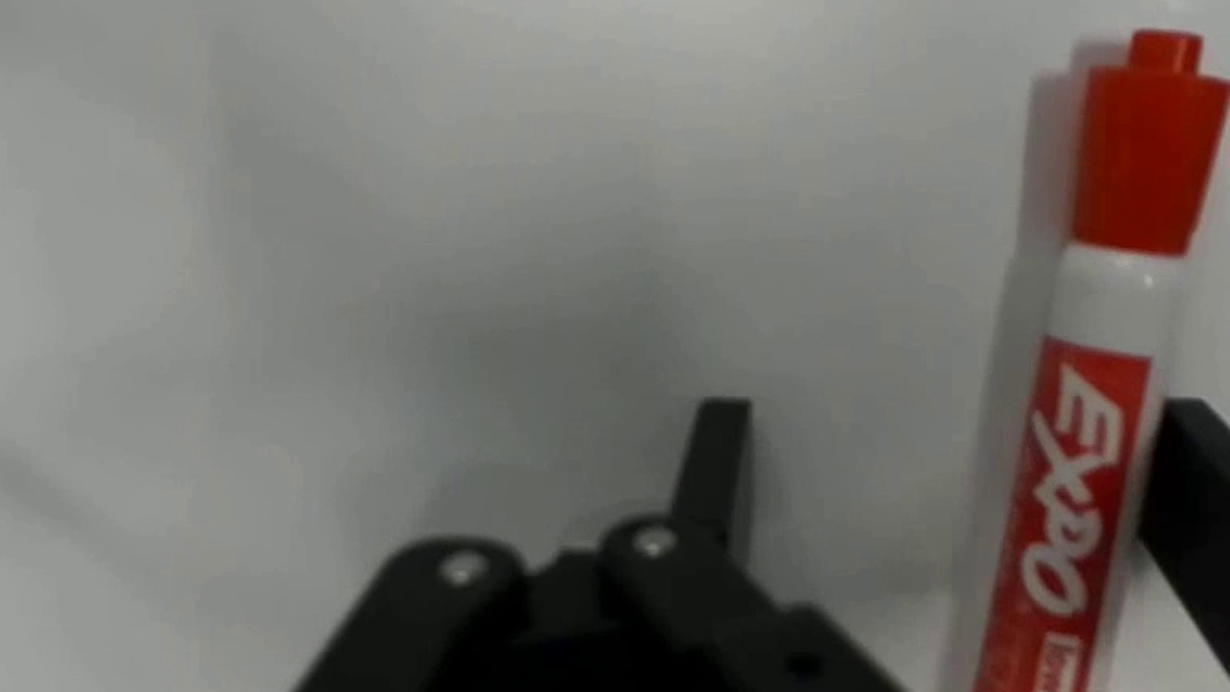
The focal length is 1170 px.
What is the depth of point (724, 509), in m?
0.134
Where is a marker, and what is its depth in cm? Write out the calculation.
Location: (1150, 103)
Edges: (1037, 372), (1161, 398)
Size in pixels = √((1161 − 1037)² + (398 − 372)²) = 127 px
Actual size ≈ 1.7 cm
Distance = focal length × actual size / size in pixels = 1170 × 1.7 / 127 = 15.7 cm
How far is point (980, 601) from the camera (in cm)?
17.6
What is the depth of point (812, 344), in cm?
16.5
